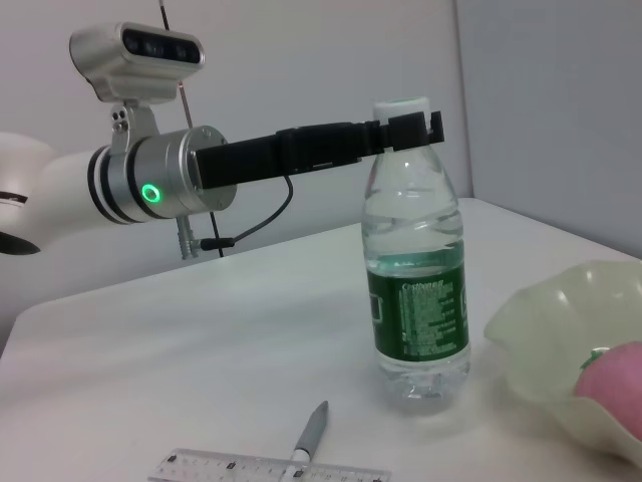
measured depth of the surface at x=606, y=91 - 22.9 inches
the surface at x=549, y=336 distance from lens - 16.4 inches
which nearer the surface at x=135, y=169 or the surface at x=108, y=249 - the surface at x=135, y=169
the surface at x=247, y=50 vs the surface at x=507, y=326 farther - the surface at x=247, y=50
